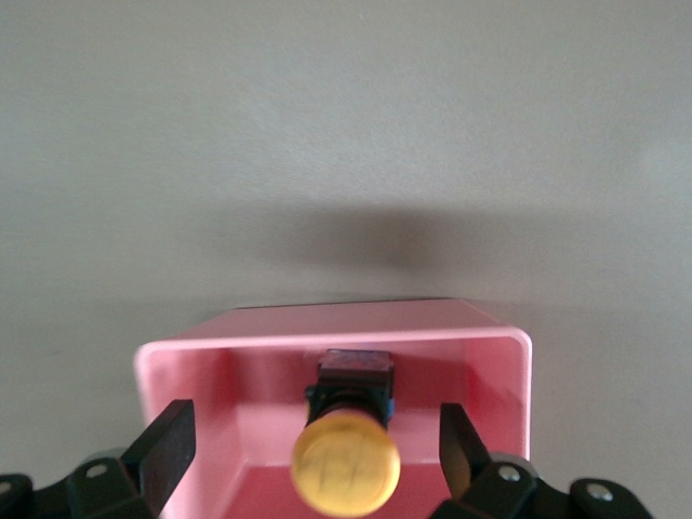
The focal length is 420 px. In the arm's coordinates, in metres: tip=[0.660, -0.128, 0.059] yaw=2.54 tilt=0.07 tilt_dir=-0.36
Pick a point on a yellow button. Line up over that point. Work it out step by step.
Yellow button: pixel (347, 462)
Where the gripper would land: (321, 413)
Gap right in the picture ≈ 0.011 m
Gap up in the picture ≈ -0.008 m
Picture right, in the arm's axes = (cos(yaw), sin(yaw)) = (cos(2.54), sin(2.54)) = (-0.824, 0.566)
Picture up, in the arm's axes = (-sin(yaw), cos(yaw)) = (-0.566, -0.824)
Move = gap right · picture right + gap up · picture up = 0.011 · (-0.824, 0.566) + (-0.008) · (-0.566, -0.824) = (-0.005, 0.013) m
Target = tip + move = (0.660, -0.128) + (-0.005, 0.013) = (0.655, -0.115) m
Distance to move = √((-0.005)² + 0.013²) = 0.014 m
Lined up already (within 0.02 m)? 0.014 < 0.02, so yes
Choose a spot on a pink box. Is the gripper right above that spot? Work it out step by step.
Pink box: pixel (245, 364)
Where the gripper would land: (321, 413)
Gap right in the picture ≈ -0.048 m
Gap up in the picture ≈ -0.004 m
Picture right, in the arm's axes = (cos(yaw), sin(yaw)) = (cos(2.54), sin(2.54)) = (-0.824, 0.566)
Picture up, in the arm's axes = (-sin(yaw), cos(yaw)) = (-0.566, -0.824)
Move = gap right · picture right + gap up · picture up = -0.048 · (-0.824, 0.566) + (-0.004) · (-0.566, -0.824) = (0.042, -0.024) m
Target = tip + move = (0.660, -0.128) + (0.042, -0.024) = (0.702, -0.152) m
Distance to move = √(0.042² + (-0.024)²) = 0.048 m
Lined up (within 0.02 m)? 0.048 ≥ 0.02, so no
